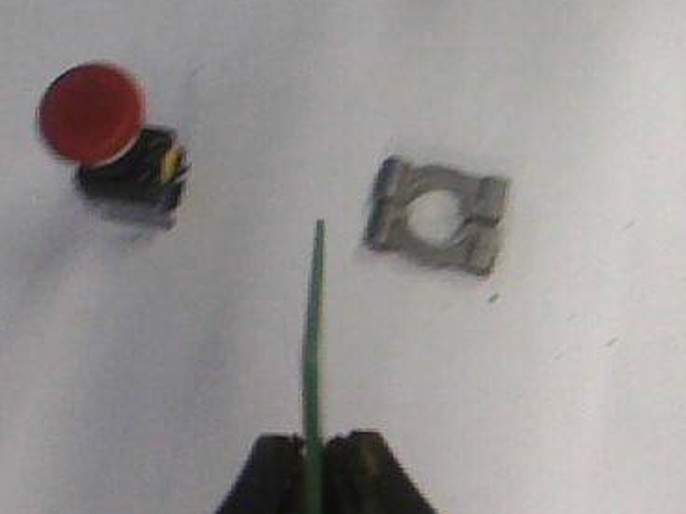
Tell me the distance from the viewpoint to the point at [485, 108]. Use centimetres. Digits only. -> 40
From where this photo was taken, how far away is the point at [192, 56]? Use centimetres. Digits only. -> 42
20 cm: is the point at [327, 328] farther than that from the camera? Yes or no? -> Yes
What distance is the point at [383, 67] from the camera at? Use centimetres. Digits only. -> 41
For this image, determine the depth of the point at [209, 216]. Use centimetres. Digits only. -> 39
distance camera the point at [675, 442]
Use centimetres. Digits only. -> 34
Depth reading at the point at [295, 298]? Use centimetres. Digits only. -> 38
